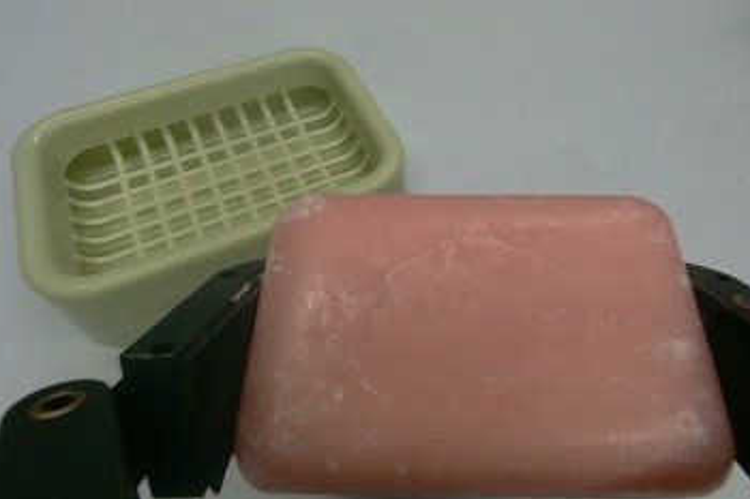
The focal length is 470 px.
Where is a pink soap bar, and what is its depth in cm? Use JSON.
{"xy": [481, 363], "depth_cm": 7.0}
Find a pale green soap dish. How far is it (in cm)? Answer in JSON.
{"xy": [159, 172], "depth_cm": 17.4}
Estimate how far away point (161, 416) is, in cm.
6.3
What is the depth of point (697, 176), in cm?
20.4
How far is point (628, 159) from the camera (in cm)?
20.8
